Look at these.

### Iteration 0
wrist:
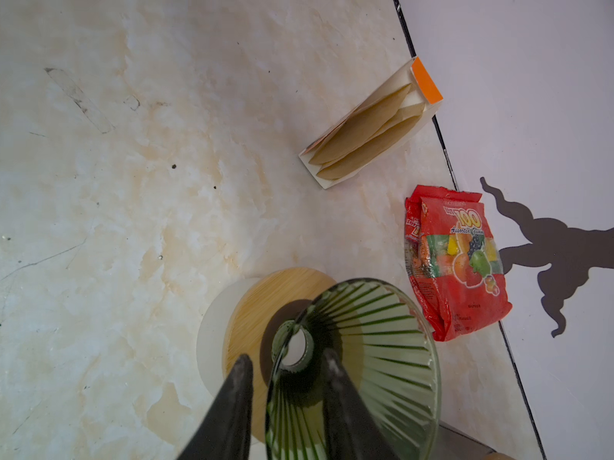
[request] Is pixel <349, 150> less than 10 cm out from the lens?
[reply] No.

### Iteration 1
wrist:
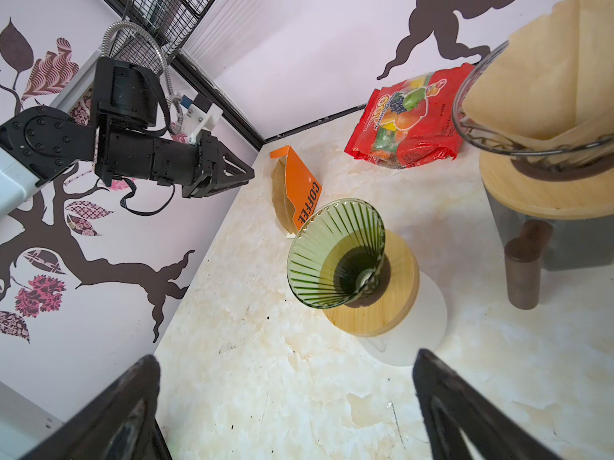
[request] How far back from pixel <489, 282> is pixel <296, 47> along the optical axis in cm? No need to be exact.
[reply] 28
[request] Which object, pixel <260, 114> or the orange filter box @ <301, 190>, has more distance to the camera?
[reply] pixel <260, 114>
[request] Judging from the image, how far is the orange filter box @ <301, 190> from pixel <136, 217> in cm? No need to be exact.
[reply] 48
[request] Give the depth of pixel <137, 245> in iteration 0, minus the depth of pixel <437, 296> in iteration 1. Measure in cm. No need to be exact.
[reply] -7
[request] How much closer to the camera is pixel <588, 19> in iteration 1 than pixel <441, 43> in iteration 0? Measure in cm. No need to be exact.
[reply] 33
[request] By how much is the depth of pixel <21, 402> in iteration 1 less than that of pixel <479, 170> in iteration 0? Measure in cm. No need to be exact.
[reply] 20
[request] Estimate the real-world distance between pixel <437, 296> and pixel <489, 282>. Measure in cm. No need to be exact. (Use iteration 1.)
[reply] 5
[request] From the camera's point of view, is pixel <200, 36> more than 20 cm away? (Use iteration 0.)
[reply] Yes.
